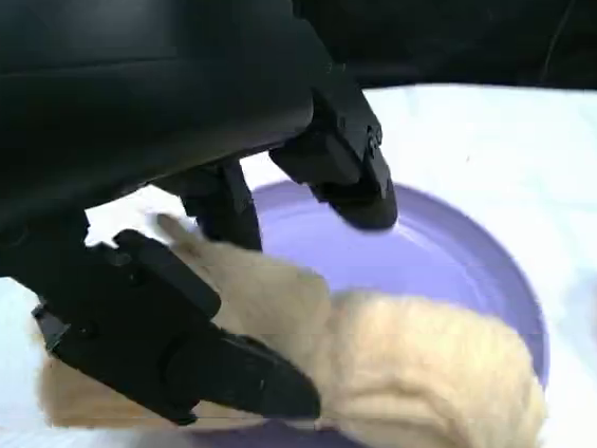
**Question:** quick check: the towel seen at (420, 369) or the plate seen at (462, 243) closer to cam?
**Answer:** towel

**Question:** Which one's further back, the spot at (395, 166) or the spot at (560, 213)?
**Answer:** spot at (395, 166)

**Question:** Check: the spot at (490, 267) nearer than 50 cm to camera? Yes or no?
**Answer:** Yes

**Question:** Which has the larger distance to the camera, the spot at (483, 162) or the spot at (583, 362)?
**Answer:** spot at (483, 162)

